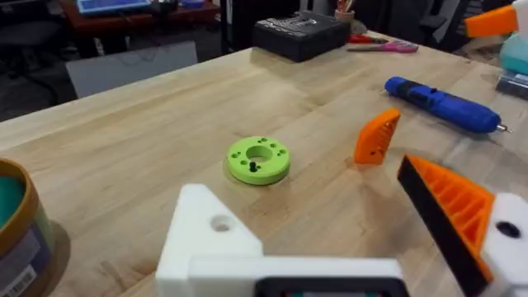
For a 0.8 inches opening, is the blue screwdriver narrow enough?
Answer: No.
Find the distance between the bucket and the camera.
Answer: 9.1 inches.
